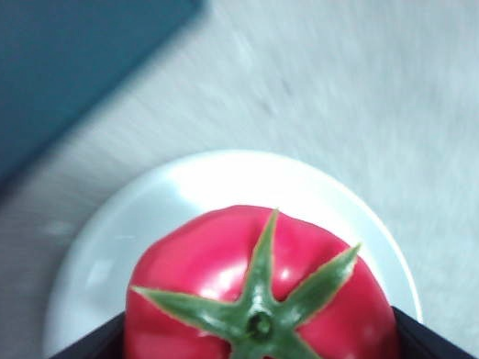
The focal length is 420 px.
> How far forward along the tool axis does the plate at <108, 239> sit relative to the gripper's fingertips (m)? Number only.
0.097
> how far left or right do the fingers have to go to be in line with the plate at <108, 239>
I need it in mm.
left: 81
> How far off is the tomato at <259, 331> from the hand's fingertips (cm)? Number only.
2.3
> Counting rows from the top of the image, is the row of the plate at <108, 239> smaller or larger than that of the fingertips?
smaller
